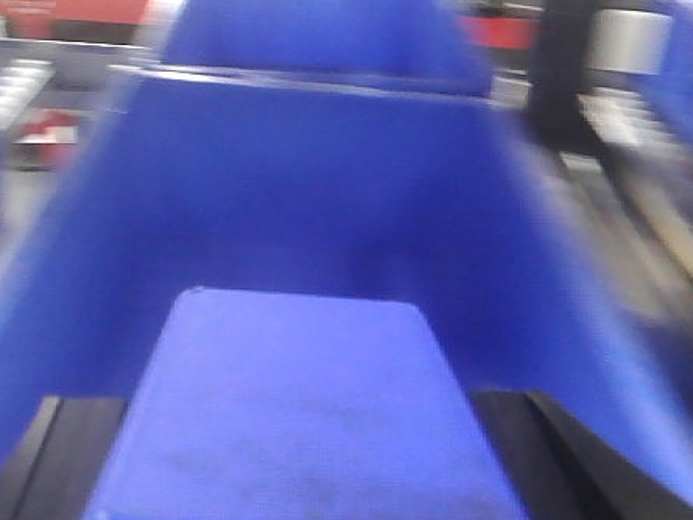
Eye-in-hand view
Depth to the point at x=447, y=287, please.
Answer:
728 mm
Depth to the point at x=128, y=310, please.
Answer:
661 mm
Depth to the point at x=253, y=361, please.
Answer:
97 mm
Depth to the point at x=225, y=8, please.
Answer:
1116 mm
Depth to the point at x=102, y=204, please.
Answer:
597 mm
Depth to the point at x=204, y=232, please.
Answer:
764 mm
